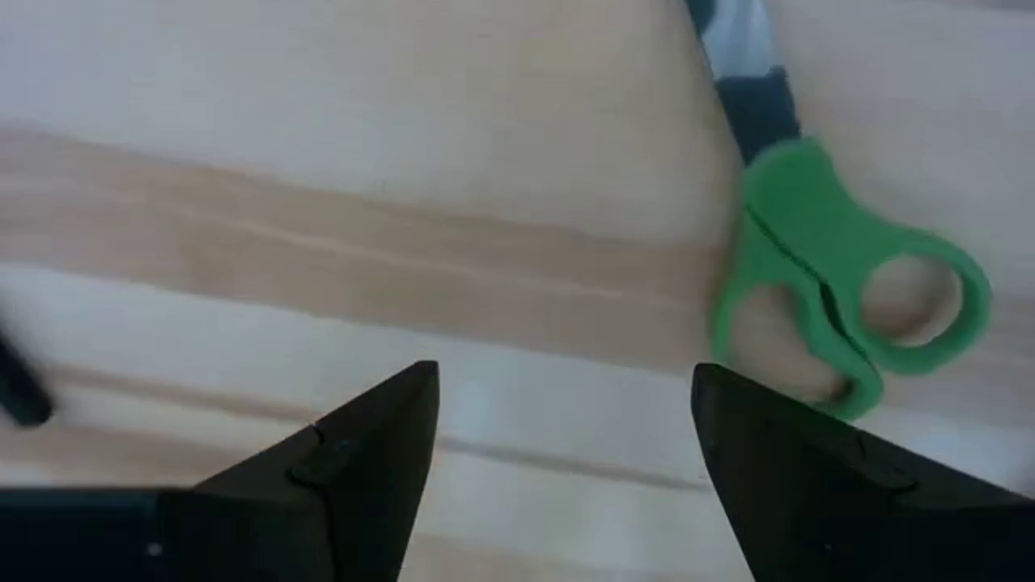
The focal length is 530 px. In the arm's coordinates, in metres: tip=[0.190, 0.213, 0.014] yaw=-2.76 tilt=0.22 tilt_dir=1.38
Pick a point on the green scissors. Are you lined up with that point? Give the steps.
Green scissors: at (841, 283)
Where the gripper would land: (575, 307)
Gap right in the picture ~ 0.059 m
Gap up in the picture ~ 0.014 m
Picture right, in the arm's axes = (cos(yaw), sin(yaw)) = (cos(-2.76), sin(-2.76)) = (-0.928, -0.372)
Picture up, in the arm's axes = (-sin(yaw), cos(yaw)) = (0.372, -0.928)
Move = gap right * picture right + gap up * picture up = 0.059 * (-0.928, -0.372) + 0.014 * (0.372, -0.928) = (-0.050, -0.035) m
Target = tip + move = (0.190, 0.213) + (-0.050, -0.035) = (0.140, 0.178) m
Length of the move = sqrt((-0.050)**2 + (-0.035)**2) = 0.061 m
Lined up (within 0.02 m)? 0.061 >= 0.02, so no
